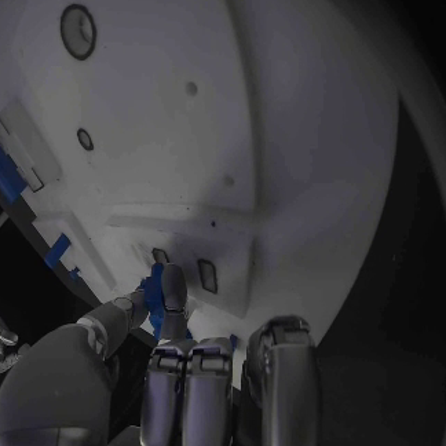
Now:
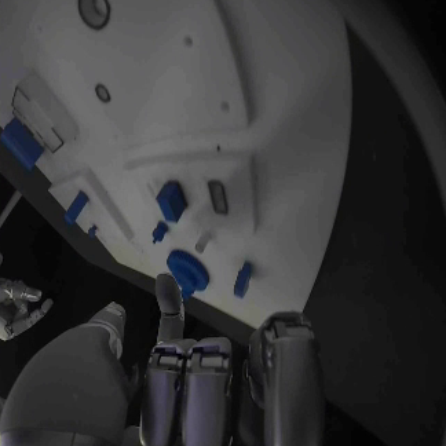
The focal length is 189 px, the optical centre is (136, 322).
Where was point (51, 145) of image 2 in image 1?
[33, 184]
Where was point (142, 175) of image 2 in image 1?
[125, 235]
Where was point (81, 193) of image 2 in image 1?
[64, 236]
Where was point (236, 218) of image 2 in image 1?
[225, 299]
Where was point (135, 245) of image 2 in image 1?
[118, 294]
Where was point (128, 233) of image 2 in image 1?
[110, 283]
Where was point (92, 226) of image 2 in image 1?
[75, 268]
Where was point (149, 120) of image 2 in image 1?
[135, 180]
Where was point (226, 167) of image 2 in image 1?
[220, 247]
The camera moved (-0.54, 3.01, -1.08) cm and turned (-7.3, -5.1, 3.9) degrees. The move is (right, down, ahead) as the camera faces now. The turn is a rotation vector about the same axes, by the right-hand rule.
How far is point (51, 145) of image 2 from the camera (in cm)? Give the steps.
Match in image 1: (33, 184)
Lens distortion: too large to triangulate
Depth ≈ 14.8 cm
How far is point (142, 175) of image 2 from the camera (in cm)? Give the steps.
Match in image 1: (125, 235)
Lens distortion: too large to triangulate
Depth ≈ 14.4 cm
